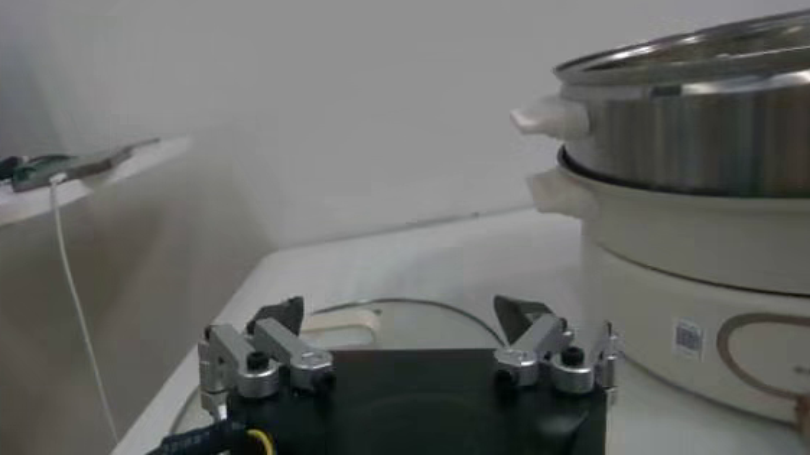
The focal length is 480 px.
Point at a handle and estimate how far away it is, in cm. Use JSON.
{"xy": [555, 117], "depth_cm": 33.1}
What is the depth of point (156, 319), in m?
0.84
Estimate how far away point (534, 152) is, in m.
0.69
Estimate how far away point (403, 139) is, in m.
0.71
